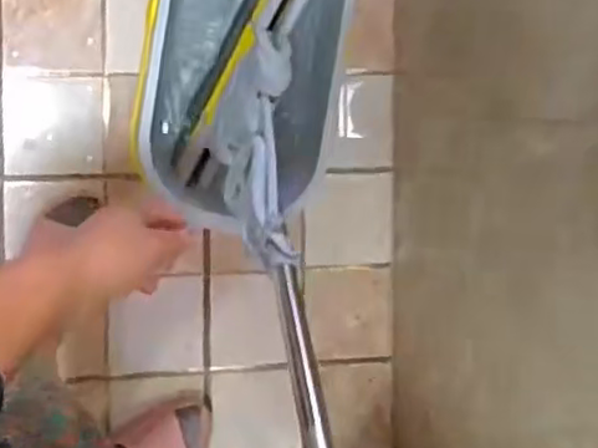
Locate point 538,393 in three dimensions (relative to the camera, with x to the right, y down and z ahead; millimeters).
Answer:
(257, 178, 931)

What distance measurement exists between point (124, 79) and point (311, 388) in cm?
61.4

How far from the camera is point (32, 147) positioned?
1.130m

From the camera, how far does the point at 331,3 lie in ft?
3.358

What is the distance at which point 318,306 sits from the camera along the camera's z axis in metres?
1.280

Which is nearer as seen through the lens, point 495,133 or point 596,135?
point 596,135

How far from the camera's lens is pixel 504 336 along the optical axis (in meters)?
0.991

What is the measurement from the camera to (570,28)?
796 mm

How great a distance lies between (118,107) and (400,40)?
435 millimetres

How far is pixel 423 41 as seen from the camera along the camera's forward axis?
3.729ft

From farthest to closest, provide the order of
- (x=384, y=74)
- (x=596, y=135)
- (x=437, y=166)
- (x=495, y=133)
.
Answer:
(x=384, y=74)
(x=437, y=166)
(x=495, y=133)
(x=596, y=135)

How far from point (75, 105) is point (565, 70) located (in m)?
0.676

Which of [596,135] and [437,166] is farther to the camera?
[437,166]

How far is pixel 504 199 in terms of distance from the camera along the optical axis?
966 mm

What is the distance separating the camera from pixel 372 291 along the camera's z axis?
1.259 meters

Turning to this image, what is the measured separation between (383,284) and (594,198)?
523mm

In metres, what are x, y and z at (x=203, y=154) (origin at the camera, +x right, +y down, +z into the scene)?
(-0.131, -0.095, 1.086)

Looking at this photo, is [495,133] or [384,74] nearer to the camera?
[495,133]

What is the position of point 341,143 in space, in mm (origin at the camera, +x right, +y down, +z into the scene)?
(65, -128, 1266)

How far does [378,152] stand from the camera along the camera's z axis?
1.268m

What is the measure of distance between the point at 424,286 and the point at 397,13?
40.7cm

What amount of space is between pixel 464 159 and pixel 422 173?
0.126 metres

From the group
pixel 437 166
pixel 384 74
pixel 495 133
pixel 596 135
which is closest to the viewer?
pixel 596 135
